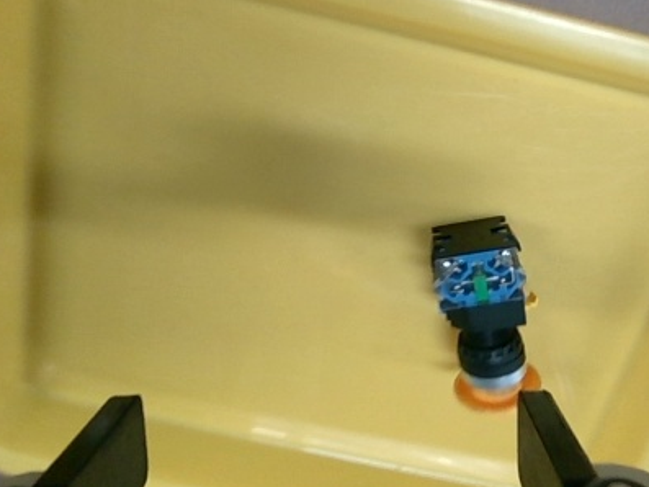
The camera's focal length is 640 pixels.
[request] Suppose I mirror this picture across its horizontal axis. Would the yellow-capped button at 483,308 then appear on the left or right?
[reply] right
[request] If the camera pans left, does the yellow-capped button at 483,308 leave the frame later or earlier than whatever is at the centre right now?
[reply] earlier
